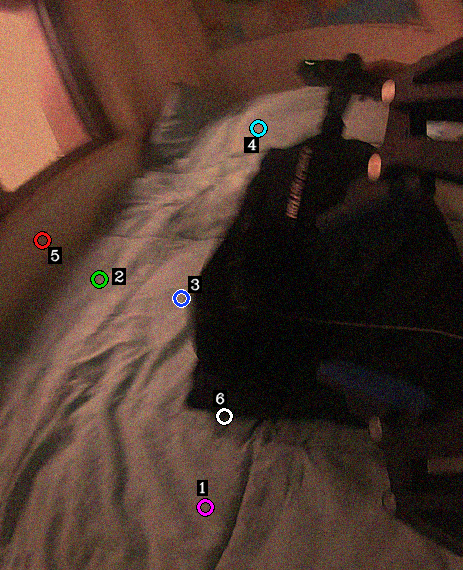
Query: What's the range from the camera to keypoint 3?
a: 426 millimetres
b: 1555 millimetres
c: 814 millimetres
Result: a
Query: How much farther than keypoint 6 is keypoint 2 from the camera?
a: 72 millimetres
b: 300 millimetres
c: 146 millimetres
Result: b
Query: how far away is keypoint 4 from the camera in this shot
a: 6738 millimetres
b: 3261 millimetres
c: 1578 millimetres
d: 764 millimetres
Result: d
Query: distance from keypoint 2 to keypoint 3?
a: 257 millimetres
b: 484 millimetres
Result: a
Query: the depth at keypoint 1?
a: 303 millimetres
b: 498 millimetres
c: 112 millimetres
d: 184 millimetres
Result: d
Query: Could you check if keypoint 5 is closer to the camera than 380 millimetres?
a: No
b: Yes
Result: a
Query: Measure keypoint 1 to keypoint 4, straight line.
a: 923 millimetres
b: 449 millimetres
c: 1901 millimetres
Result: a
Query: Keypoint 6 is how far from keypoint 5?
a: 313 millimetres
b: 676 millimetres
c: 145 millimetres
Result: b
